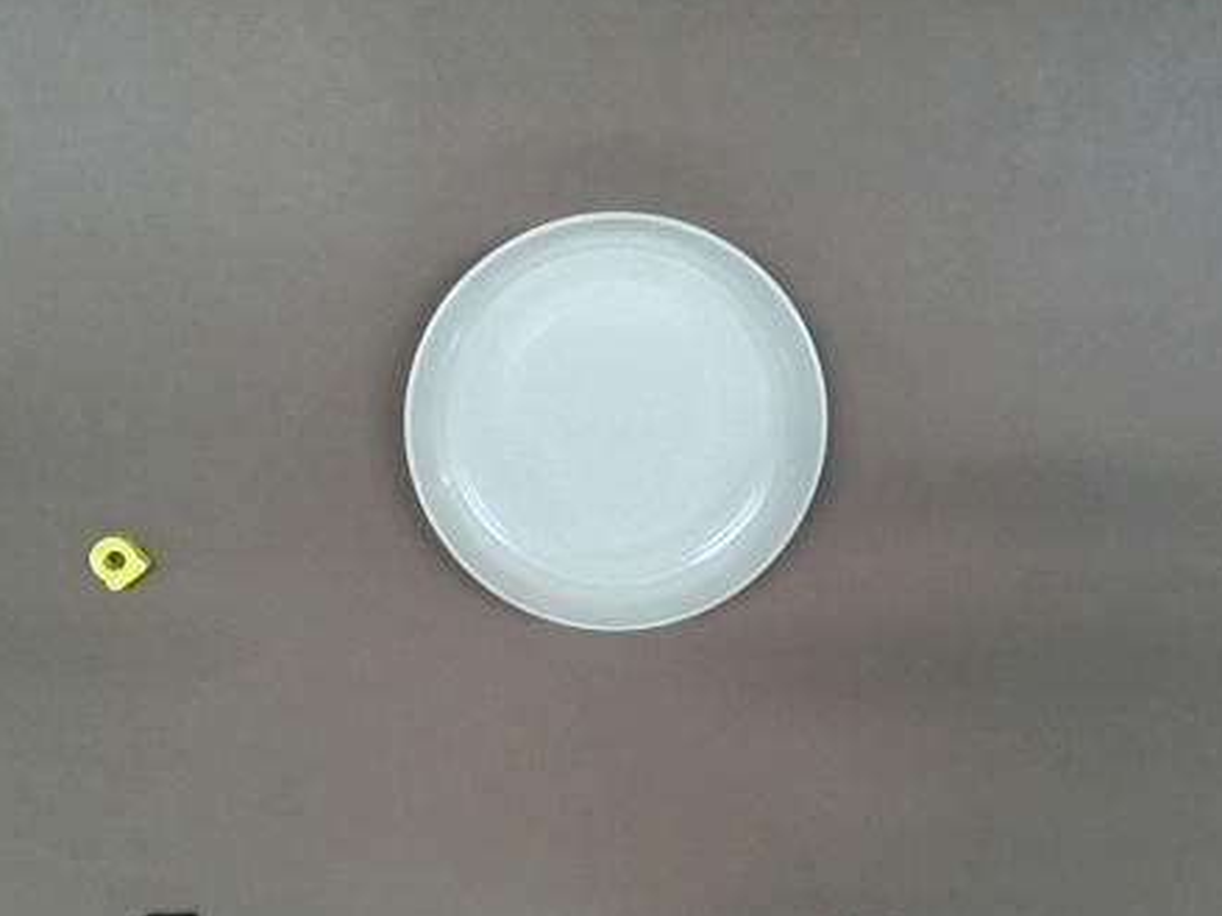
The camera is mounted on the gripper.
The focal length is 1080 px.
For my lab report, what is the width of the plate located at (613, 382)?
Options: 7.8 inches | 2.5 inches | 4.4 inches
7.8 inches
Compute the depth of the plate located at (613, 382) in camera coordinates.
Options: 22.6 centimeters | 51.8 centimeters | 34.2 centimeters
51.8 centimeters
